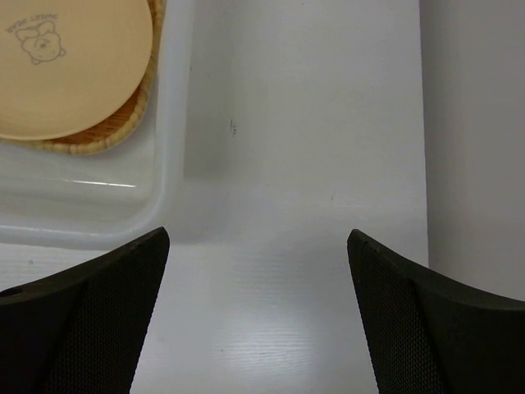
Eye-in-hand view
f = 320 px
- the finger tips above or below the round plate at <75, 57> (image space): below
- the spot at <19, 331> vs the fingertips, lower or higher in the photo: lower
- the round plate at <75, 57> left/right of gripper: left
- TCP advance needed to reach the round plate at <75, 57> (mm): 194
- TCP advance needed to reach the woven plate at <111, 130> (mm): 149
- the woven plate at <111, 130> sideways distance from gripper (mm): 138 to the left
